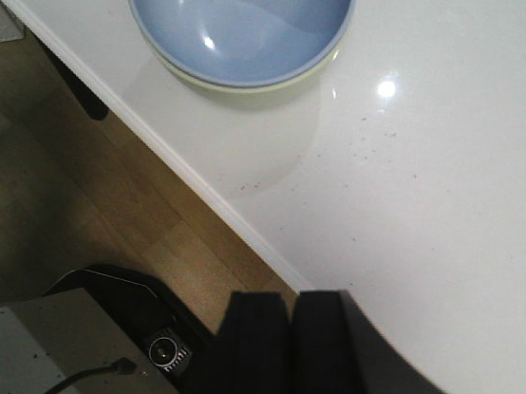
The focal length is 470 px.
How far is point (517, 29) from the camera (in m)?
0.352
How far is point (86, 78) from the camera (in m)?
0.336
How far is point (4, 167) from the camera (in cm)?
115.8
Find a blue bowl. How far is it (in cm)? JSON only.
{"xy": [231, 35], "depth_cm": 32.6}
